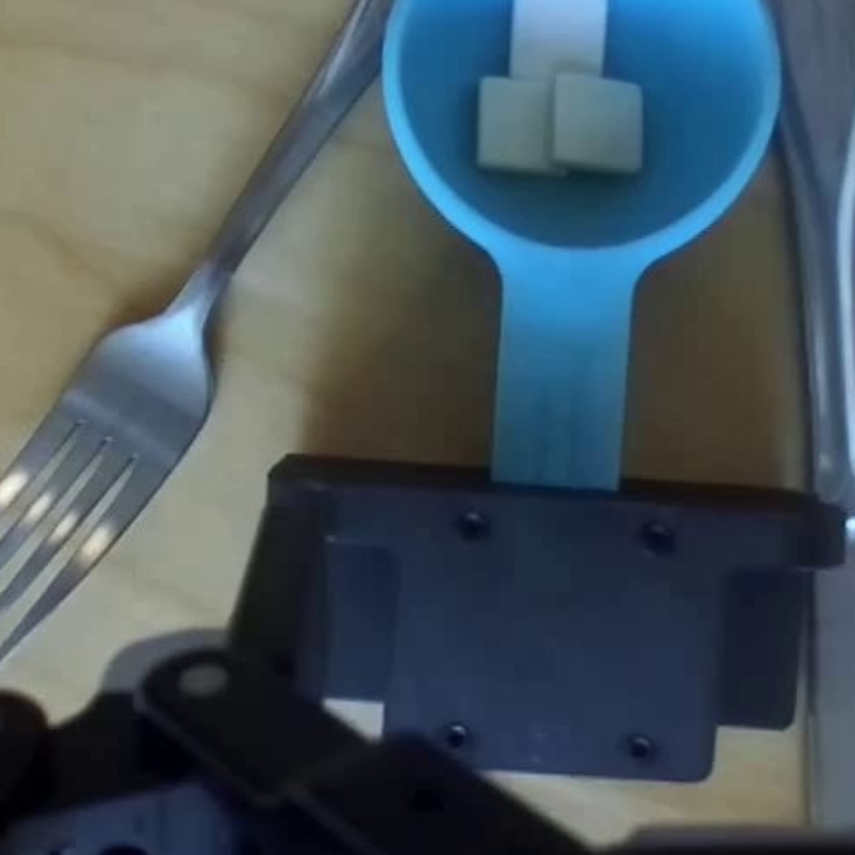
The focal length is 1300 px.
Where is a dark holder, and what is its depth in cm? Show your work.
Pixel: (566, 624)
Edge pixels: (523, 770), (543, 488)
Size in pixels = √((543 − 523)² + (770 − 488)²) = 283 px
Physical size ≈ 4.4 cm
Depth = focal length × physical size ÷ size in pixels = 1300 × 4.4 ÷ 283 = 20.2 cm
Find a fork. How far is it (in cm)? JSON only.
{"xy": [96, 461], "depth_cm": 25.3}
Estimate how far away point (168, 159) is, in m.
0.261
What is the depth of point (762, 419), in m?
0.257
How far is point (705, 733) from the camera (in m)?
0.204
